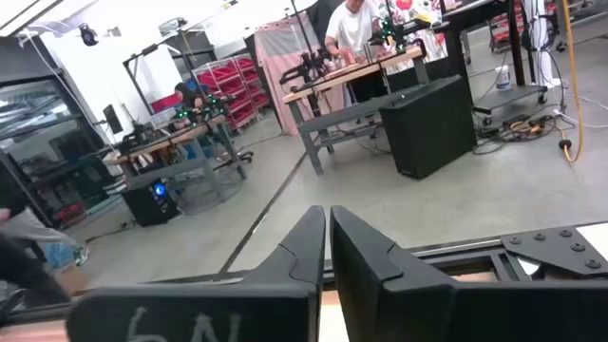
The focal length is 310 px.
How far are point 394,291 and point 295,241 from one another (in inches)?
1.13

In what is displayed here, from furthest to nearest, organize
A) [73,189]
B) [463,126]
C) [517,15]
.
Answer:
[73,189], [517,15], [463,126]

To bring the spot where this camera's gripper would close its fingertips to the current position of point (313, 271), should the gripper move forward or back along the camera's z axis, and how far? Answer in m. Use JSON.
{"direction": "back", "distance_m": 0.046}

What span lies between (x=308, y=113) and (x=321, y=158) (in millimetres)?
752

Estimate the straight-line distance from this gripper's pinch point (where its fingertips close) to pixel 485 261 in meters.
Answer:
0.261

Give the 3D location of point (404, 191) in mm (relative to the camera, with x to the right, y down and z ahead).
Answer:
(748, 167, 2257)

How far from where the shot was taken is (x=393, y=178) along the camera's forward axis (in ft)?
8.187

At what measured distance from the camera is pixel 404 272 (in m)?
0.062

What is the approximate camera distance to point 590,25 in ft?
12.602

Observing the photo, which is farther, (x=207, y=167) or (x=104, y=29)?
(x=104, y=29)

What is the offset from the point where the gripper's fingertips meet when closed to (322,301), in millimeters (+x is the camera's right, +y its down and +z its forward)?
(12, 124, 221)

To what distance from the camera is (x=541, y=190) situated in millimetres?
1752

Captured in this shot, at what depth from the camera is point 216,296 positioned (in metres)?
0.035

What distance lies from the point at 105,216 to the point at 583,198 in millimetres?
4918

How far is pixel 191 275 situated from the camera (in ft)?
6.868

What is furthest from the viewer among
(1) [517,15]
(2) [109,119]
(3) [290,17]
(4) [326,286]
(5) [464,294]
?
(3) [290,17]

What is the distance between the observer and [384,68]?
8.302ft

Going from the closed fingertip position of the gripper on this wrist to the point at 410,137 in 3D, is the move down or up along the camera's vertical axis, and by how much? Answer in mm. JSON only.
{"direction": "up", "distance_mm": 248}

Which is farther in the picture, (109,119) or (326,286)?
(109,119)

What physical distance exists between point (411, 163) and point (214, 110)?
2.084m

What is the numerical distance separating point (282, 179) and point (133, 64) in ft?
8.194

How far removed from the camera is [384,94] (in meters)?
2.933

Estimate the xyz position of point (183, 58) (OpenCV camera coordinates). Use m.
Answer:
(-1.682, -1.569, 4.376)

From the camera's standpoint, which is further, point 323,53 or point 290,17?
point 290,17

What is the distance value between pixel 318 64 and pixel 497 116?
170.0 centimetres

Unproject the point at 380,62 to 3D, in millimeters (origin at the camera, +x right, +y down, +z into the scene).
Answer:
(635, -860, 2491)

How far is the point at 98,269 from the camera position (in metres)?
2.716
